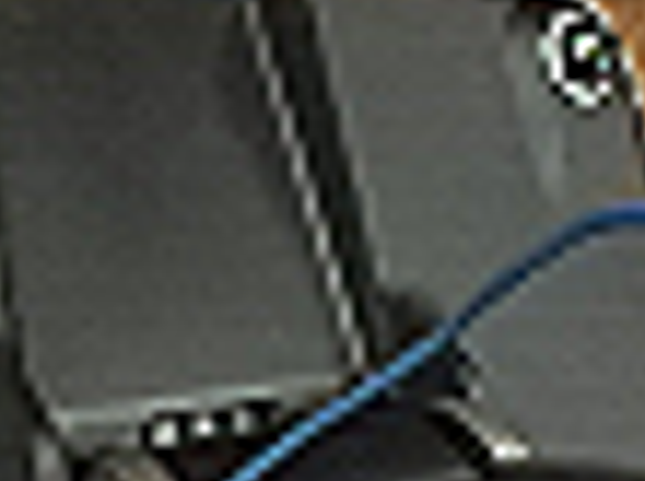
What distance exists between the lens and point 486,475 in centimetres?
39.0

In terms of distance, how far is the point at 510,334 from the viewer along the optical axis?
1.877 feet

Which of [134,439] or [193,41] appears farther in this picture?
[193,41]

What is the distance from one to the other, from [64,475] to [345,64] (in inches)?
10.95

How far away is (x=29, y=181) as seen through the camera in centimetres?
48.9

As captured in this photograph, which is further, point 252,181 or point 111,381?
point 252,181

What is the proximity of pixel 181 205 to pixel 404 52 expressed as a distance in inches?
6.15

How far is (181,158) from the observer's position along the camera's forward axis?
53.9 centimetres

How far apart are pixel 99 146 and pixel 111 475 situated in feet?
0.645

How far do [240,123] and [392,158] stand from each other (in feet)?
0.271

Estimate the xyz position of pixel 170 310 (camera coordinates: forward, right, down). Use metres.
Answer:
(0.502, -0.073, 0.034)

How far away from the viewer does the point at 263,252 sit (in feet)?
1.776

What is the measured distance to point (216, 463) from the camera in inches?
14.92

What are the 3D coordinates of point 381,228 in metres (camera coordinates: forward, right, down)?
(0.547, 0.029, -0.006)

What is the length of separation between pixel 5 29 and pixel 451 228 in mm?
251

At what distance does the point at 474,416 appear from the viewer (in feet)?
1.467

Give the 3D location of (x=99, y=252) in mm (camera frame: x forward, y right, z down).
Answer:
(494, -105, 6)

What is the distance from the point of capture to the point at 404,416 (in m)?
0.430

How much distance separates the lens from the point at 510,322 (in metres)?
0.573

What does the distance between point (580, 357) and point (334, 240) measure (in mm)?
154
